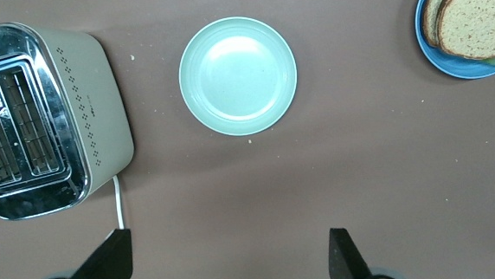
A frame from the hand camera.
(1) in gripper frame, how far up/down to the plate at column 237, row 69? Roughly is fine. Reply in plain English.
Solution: You'd move 9 centimeters up.
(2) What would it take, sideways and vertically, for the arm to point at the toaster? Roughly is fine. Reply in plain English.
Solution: 24 centimeters to the left and 0 centimeters up.
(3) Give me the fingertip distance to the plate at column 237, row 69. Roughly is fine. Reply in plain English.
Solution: Close to 44 centimeters.
